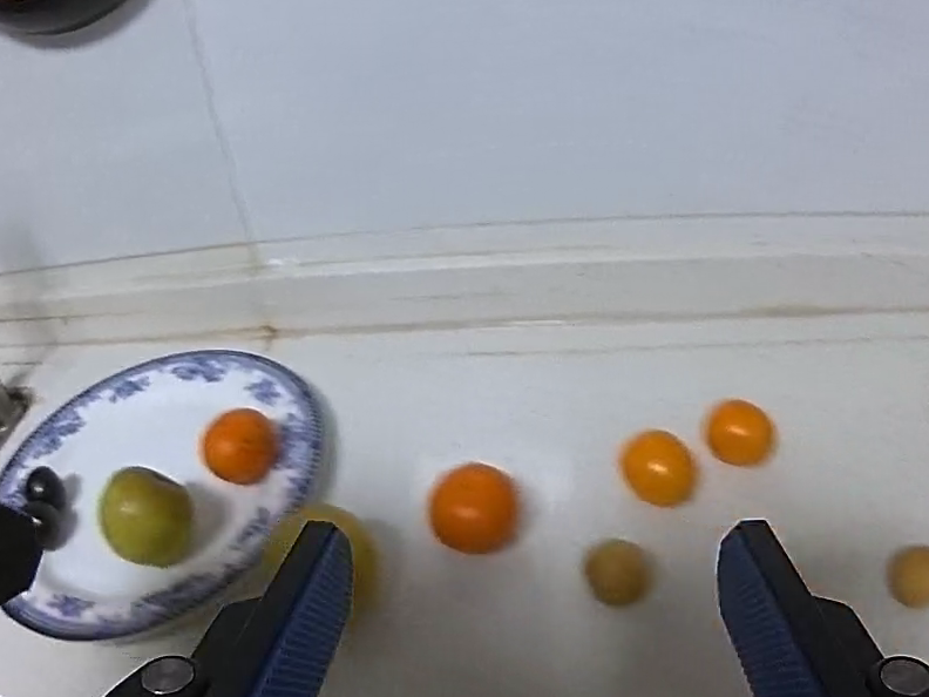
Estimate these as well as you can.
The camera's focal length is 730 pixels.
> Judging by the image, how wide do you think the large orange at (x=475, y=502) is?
0.037 m.
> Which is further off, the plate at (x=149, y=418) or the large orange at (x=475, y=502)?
The plate.
